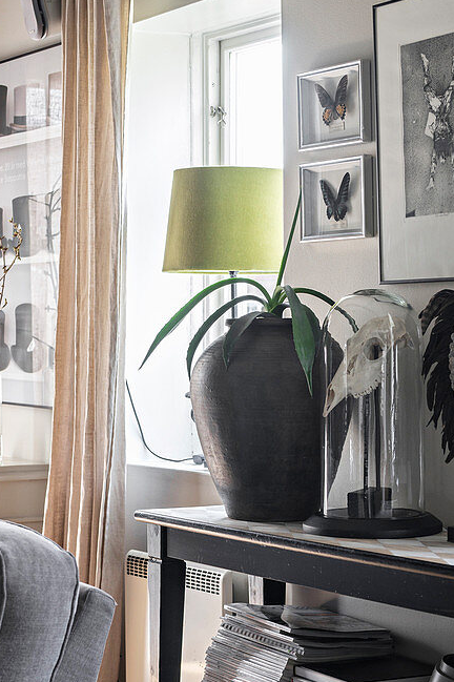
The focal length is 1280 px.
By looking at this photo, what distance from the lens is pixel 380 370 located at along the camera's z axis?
100 inches

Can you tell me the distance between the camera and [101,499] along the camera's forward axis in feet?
11.7

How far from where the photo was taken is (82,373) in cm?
363

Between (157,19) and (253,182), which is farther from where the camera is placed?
(157,19)

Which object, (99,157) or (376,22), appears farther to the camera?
(99,157)

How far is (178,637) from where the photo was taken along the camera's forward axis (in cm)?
292

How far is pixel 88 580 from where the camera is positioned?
356cm

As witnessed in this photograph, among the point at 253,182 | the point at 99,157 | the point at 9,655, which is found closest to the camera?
the point at 9,655

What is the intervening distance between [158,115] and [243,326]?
130cm

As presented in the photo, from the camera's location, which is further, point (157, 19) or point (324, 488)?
point (157, 19)

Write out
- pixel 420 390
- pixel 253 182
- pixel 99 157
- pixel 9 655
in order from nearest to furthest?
pixel 9 655 < pixel 420 390 < pixel 253 182 < pixel 99 157

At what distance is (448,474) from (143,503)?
1.24 metres

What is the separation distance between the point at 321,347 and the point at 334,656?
65 cm

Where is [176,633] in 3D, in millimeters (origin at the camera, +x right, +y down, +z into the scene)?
(-117, 671, 2918)

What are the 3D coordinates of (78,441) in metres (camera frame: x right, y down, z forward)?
(-0.42, 0.29, 3.63)

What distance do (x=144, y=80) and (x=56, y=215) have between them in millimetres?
554

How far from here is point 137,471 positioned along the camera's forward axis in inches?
145

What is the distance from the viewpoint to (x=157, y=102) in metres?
3.83

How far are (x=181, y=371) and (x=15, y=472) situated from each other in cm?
66

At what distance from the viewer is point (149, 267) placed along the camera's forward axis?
3871 millimetres

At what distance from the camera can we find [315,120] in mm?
3049

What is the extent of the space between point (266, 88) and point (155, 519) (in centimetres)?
138

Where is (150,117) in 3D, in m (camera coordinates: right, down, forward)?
(-0.23, -0.66, 3.84)
